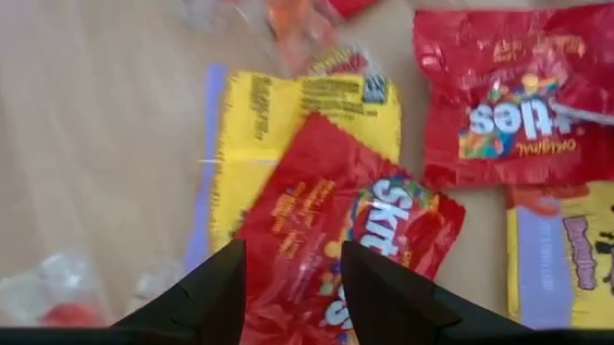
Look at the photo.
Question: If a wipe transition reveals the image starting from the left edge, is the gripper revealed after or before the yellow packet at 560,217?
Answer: Before

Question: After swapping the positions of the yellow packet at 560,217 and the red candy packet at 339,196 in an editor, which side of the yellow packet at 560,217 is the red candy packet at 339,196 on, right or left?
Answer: Right

